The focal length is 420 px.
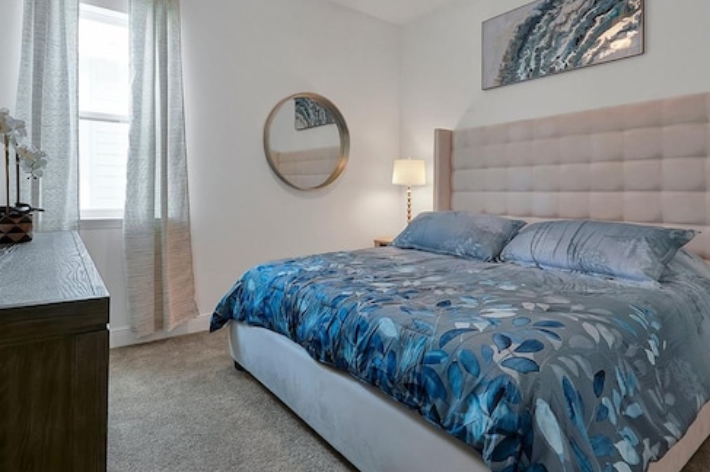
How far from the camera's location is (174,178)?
300 centimetres

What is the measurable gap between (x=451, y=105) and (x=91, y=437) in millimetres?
3650

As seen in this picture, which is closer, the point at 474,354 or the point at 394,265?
the point at 474,354

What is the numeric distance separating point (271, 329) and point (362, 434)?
75cm

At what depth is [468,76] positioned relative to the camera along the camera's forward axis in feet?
11.9

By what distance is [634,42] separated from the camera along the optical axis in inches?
103

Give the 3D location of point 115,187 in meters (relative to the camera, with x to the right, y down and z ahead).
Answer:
(-1.69, -0.35, 2.93)

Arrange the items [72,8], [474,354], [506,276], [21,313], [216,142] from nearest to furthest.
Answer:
[21,313]
[474,354]
[506,276]
[72,8]
[216,142]

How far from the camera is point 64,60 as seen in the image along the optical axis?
2.54m

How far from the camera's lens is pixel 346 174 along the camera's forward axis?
4.07 m

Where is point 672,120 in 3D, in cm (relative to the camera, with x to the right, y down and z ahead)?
(184, -67, 244)

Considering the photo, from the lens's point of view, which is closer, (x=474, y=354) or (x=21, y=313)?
(x=21, y=313)

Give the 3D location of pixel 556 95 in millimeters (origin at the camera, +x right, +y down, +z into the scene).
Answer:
(1457, -1025, 3032)

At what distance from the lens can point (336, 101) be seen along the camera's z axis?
3923 millimetres

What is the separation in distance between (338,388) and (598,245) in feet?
4.99

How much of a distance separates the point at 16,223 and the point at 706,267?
3218 mm

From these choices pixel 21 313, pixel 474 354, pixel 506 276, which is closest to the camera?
pixel 21 313

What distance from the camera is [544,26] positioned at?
3.04 m

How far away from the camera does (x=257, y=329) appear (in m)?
2.26

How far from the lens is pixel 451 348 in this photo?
49.2 inches

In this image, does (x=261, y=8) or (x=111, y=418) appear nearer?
(x=111, y=418)

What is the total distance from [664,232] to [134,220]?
3131 millimetres

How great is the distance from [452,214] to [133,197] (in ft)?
7.31
